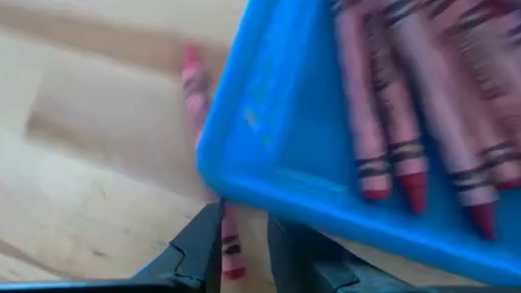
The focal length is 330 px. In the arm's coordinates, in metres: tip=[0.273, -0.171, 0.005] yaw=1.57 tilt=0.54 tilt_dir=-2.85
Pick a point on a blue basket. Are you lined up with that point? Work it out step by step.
Blue basket: pixel (277, 161)
Going straight down, the gripper lands at: (256, 217)
Error right in the picture: about 0.008 m
Error up in the picture: about 0.020 m
Picture right, in the arm's axes = (cos(yaw), sin(yaw)) = (cos(1.57), sin(1.57)) = (0.001, 1.000)
Picture up, in the arm's axes = (-sin(yaw), cos(yaw)) = (-1.000, 0.001)
Move = error right * picture right + error up * picture up = 0.008 * (0.001, 1.000) + 0.020 * (-1.000, 0.001) = (-0.020, 0.008) m
Goal = tip + move = (0.273, -0.171) + (-0.020, 0.008) = (0.253, -0.163) m
Length of the move = sqrt((-0.020)^2 + 0.008^2) = 0.022 m
Lined up (within 0.02 m)? 0.022 >= 0.02, so no
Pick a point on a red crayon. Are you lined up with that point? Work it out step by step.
Red crayon: pixel (407, 21)
Going straight down, the gripper lands at: (256, 217)
Error right in the picture: about 0.053 m
Error up in the picture: about 0.067 m
Picture right, in the arm's axes = (cos(yaw), sin(yaw)) = (cos(1.57), sin(1.57)) = (0.001, 1.000)
Picture up, in the arm's axes = (-sin(yaw), cos(yaw)) = (-1.000, 0.001)
Move = error right * picture right + error up * picture up = 0.053 * (0.001, 1.000) + 0.067 * (-1.000, 0.001) = (-0.067, 0.053) m
Goal = tip + move = (0.273, -0.171) + (-0.067, 0.053) = (0.206, -0.118) m
Length of the move = sqrt((-0.067)^2 + 0.053^2) = 0.085 m
Lined up (within 0.02 m)? 0.085 >= 0.02, so no
